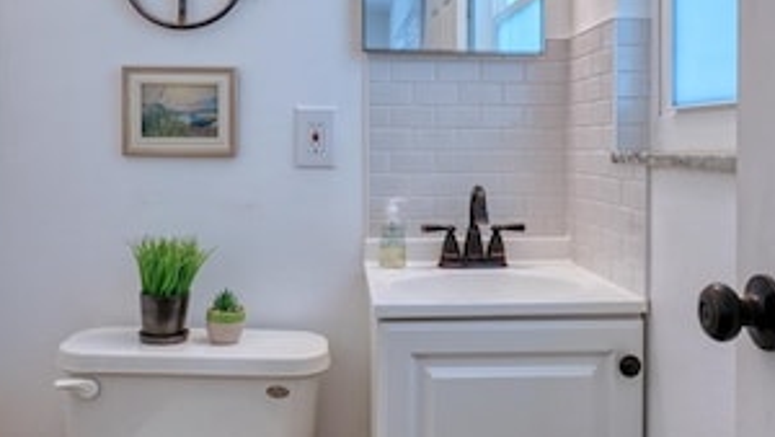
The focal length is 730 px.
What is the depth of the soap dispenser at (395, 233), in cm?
162.5
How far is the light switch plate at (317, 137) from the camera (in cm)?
164.7
